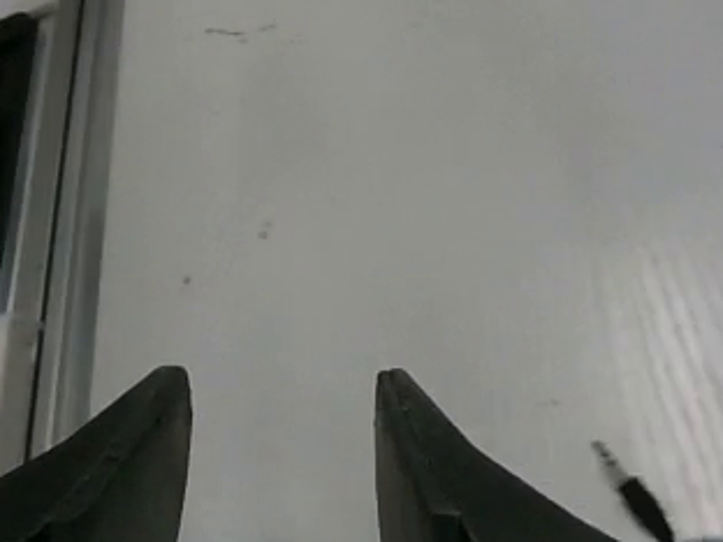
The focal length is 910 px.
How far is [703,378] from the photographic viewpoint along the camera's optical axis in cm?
28.9

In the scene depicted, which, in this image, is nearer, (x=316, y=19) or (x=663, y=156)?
(x=663, y=156)

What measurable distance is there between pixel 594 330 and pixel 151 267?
19.3cm

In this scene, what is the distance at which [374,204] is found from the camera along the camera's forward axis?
36.9 cm

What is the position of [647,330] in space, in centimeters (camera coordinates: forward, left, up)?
(30.3, -9.4, -1.9)

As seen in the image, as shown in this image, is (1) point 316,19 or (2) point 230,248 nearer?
(2) point 230,248

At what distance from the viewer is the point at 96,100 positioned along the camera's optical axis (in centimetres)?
47.7

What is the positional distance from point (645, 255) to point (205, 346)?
0.562ft

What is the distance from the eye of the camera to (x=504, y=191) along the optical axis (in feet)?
1.147

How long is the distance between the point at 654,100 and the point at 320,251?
13.9 cm

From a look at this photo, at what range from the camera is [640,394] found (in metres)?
0.294

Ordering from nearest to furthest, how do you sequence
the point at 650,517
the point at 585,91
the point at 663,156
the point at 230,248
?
the point at 650,517 → the point at 663,156 → the point at 585,91 → the point at 230,248

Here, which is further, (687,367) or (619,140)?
(619,140)

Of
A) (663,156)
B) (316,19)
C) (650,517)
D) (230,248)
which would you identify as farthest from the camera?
(316,19)

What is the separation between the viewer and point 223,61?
44.5cm

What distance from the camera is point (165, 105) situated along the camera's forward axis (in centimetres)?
44.5

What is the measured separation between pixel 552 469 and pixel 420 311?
0.076m

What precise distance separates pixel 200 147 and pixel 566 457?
224 millimetres

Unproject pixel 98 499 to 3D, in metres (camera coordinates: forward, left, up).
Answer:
(0.088, 0.026, -0.022)

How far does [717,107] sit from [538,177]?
0.220ft

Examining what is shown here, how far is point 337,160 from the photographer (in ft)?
1.269

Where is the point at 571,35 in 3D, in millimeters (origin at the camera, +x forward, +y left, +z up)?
(373, -85, 95)

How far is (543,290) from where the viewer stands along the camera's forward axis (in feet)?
1.062
